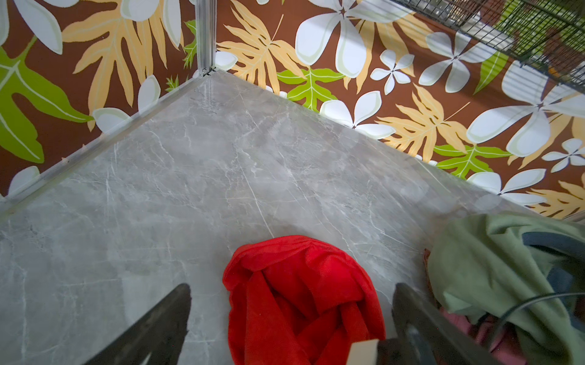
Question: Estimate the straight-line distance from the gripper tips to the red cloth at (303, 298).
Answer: I estimate 0.16 m.

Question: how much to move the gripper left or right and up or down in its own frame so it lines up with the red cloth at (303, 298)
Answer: It's 0.02 m right and 0.13 m down in the gripper's frame.

